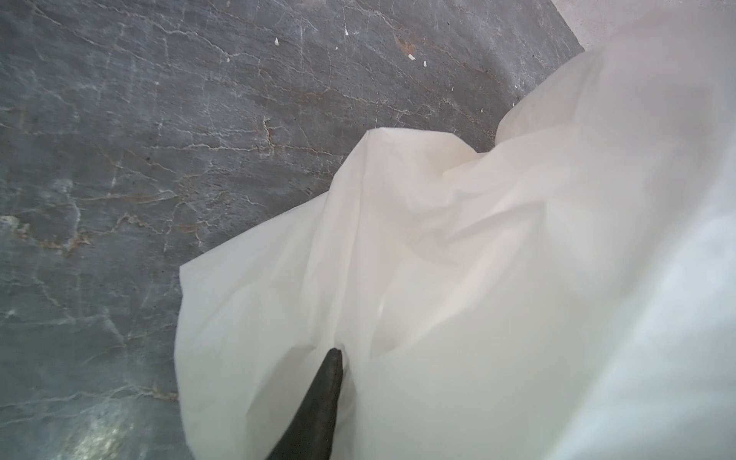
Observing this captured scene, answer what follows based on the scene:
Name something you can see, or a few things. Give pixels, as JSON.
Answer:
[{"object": "bag", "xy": [478, 279]}]

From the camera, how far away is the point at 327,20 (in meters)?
0.177

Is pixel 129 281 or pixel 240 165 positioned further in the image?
pixel 240 165

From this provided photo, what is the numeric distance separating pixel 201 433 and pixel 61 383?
0.177ft

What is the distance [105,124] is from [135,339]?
89 mm

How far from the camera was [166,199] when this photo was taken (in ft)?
0.394

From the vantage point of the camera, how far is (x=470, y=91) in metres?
0.241

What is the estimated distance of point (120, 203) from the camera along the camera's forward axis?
11.2 centimetres

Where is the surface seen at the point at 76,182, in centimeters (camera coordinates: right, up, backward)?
(-12.1, 1.4, -10.7)

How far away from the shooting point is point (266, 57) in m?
0.153

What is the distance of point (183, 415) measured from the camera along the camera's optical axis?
11.2 cm

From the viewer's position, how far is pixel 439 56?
227 mm

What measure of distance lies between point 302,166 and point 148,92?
78mm

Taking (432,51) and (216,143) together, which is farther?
(432,51)

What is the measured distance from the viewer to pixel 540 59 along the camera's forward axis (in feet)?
1.046

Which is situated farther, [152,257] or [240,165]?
[240,165]

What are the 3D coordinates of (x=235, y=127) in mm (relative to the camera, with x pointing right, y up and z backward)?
(-72, 46, -139)

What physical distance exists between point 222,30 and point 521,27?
1.088ft
